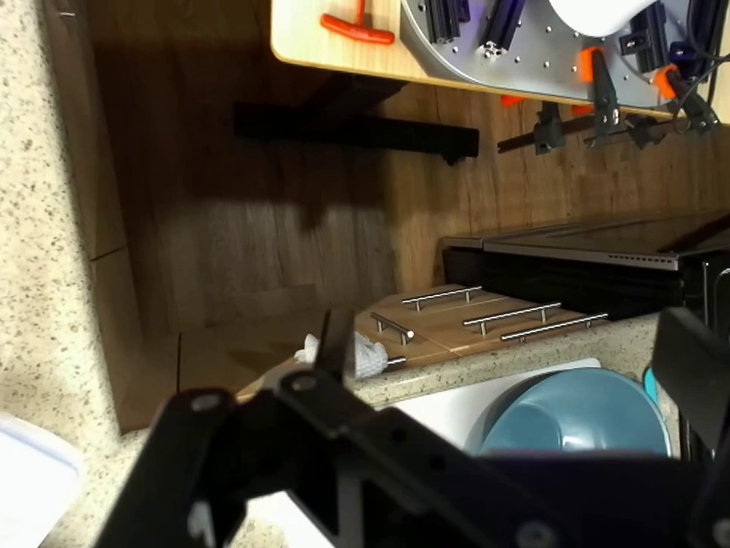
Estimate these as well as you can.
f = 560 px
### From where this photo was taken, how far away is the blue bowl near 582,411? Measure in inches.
28.5 in

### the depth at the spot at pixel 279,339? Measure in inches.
45.8 in

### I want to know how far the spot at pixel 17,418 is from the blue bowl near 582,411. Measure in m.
0.651 m

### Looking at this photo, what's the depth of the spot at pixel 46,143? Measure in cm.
57.0 cm

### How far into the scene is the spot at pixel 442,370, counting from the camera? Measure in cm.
72.9 cm

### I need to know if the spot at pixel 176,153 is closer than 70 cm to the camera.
no

